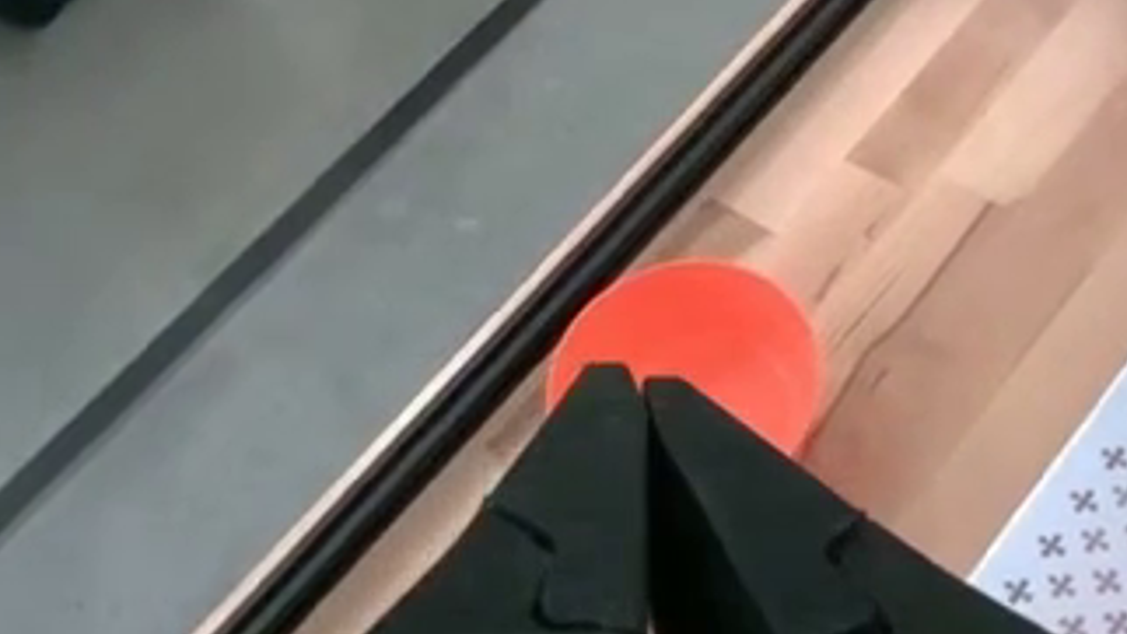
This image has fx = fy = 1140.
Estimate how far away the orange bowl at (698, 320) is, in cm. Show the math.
Actual span ≈ 11.3 cm
Opposite edges: (573, 322), (820, 370)
Span in the image = √((820 − 573)² + (370 − 322)²) = 252 px
Depth = focal length × actual span / span in the image = 1140 × 11.3 / 252 = 51.1 cm
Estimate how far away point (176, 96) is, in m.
2.25
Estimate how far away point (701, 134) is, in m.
0.60
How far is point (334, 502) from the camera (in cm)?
54.0
